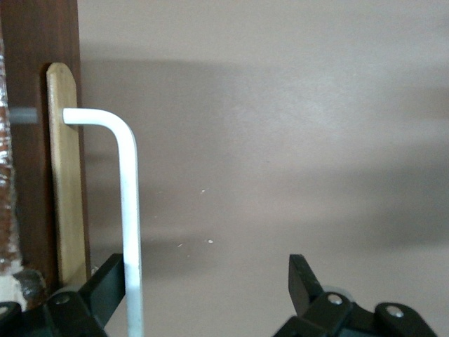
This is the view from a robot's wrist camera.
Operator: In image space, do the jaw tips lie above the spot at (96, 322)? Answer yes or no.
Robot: yes
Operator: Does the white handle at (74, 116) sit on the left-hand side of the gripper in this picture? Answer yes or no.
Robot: yes
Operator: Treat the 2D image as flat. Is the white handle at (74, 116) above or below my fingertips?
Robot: above
